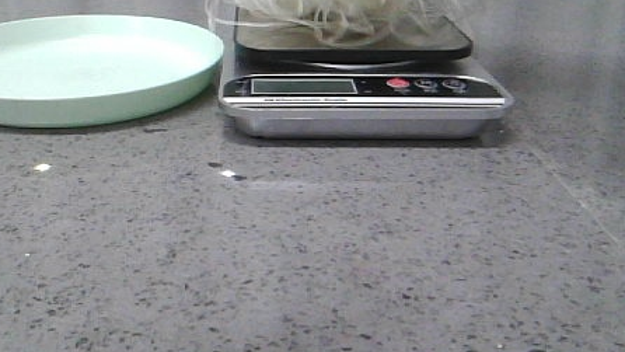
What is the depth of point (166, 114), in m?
0.38
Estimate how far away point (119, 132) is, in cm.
36.2
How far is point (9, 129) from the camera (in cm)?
35.8
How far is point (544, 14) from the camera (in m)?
0.85
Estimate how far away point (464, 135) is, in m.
0.34
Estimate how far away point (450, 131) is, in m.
0.34
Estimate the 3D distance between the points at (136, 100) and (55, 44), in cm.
17.3
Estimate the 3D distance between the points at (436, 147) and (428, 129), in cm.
1.1
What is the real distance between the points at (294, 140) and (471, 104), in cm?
8.9
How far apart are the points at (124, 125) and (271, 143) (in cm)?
8.0
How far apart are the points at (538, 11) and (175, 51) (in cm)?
55.5
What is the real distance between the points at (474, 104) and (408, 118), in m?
0.04
